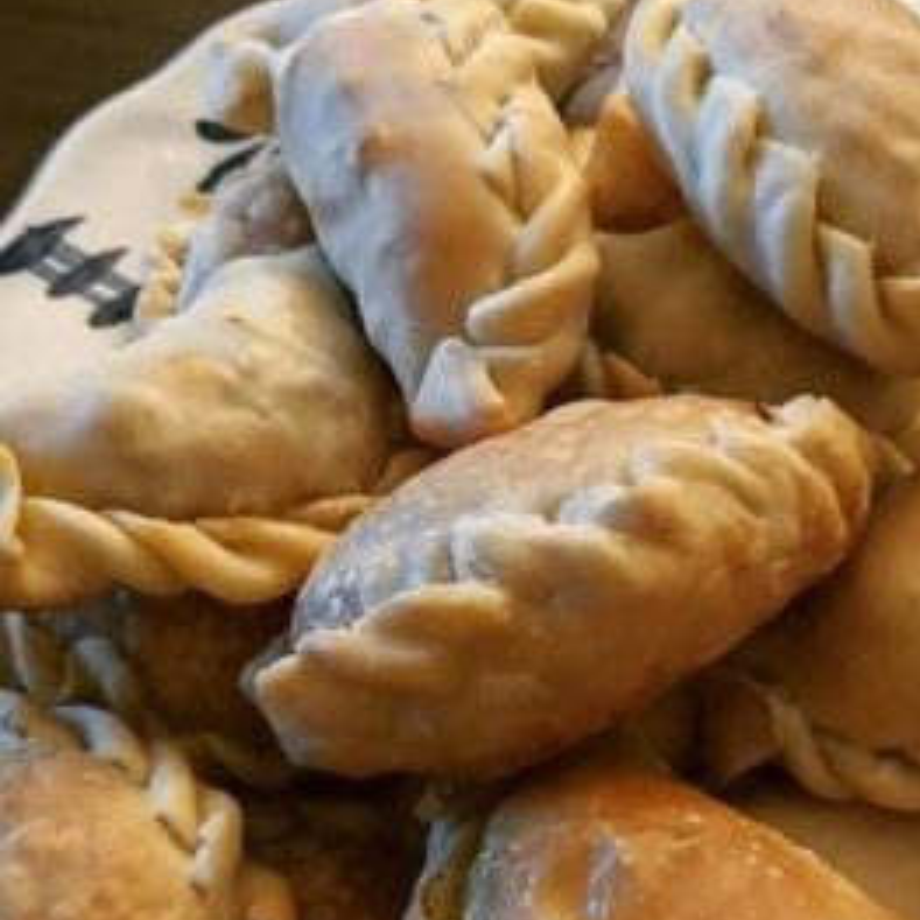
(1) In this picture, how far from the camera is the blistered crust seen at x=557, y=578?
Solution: 62.3 cm
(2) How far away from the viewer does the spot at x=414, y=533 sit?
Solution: 64.0 cm
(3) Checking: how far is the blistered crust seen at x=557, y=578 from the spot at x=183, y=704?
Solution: 9.8 cm
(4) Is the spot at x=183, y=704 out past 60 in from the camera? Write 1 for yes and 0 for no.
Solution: 0
